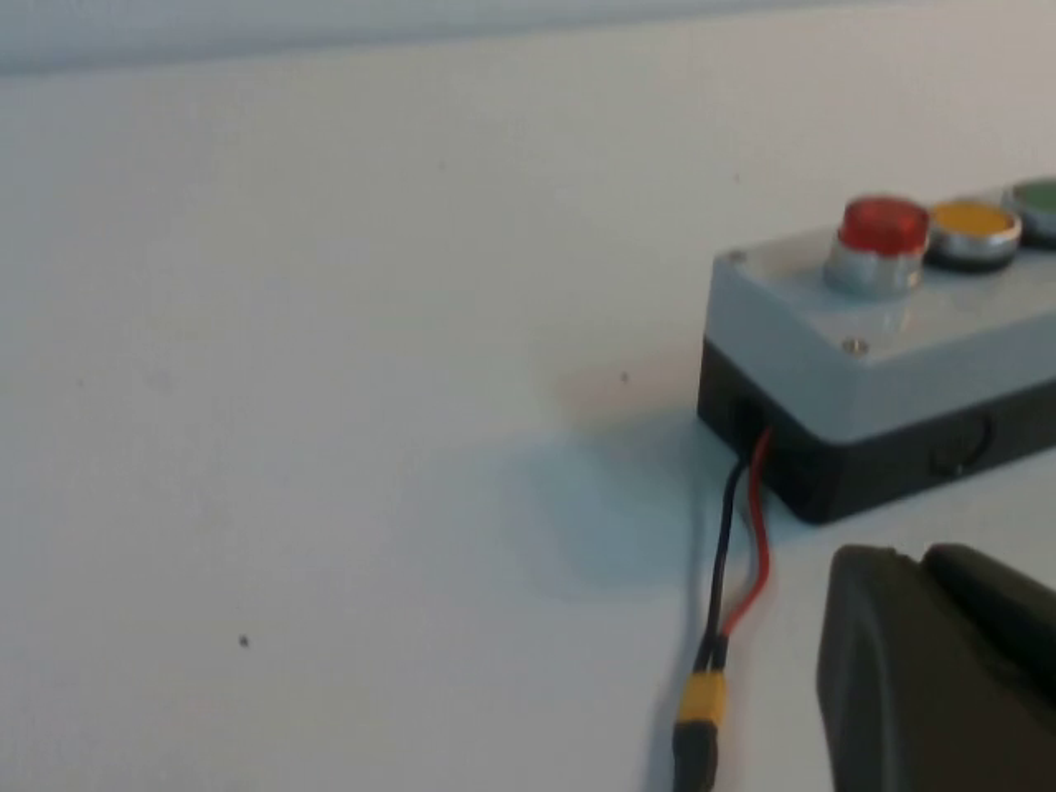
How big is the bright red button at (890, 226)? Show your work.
Physical size ≈ 2.4 cm
Edge pixels: (844, 217), (928, 235)
Apparent size = sqrt((928 - 844)^2 + (235 - 217)^2) = 86 px
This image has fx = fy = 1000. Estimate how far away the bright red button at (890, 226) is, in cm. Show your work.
Depth = focal length * physical size / apparent size = 1000 * 2.4 / 86 = 27.9 cm
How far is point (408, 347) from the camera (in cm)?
40.3
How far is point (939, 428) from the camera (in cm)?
30.2
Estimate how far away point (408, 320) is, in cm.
42.0
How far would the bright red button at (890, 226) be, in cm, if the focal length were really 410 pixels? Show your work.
Depth = focal length * physical size / apparent size = 410 * 2.4 / 86 = 11.4 cm
